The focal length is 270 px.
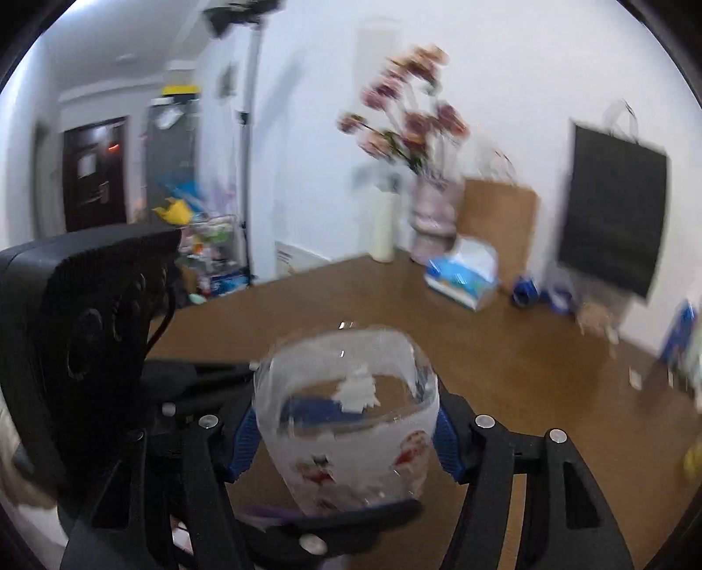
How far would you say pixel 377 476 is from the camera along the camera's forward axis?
0.09 meters

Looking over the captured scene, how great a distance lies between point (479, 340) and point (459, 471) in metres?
0.37

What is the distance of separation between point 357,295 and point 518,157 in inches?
21.00

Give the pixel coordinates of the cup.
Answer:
(347, 456)

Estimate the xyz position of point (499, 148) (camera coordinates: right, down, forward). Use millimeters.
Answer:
(388, -376, 532)

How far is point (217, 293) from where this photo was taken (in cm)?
154.0

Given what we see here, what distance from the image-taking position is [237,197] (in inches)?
61.84

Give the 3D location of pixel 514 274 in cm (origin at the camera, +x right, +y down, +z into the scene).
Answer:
(39.7, -5.3, 54.8)

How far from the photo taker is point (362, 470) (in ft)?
0.28

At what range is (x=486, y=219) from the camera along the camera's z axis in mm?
583

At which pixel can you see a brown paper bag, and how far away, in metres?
(500, 211), 0.550 metres

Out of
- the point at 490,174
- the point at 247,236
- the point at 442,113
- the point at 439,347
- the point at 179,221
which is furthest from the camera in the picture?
the point at 179,221

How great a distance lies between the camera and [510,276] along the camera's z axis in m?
0.56

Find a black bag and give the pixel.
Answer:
[614, 219]

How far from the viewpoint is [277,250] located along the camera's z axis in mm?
1378

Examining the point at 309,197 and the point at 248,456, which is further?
the point at 309,197

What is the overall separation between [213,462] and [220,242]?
1.82 m

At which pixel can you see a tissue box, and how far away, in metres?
(461, 276), 0.497 metres

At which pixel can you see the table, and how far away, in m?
(505, 351), 0.362 m

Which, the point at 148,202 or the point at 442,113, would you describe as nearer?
the point at 442,113

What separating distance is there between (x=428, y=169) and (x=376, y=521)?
0.69 meters

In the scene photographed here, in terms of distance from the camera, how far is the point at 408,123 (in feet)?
1.63
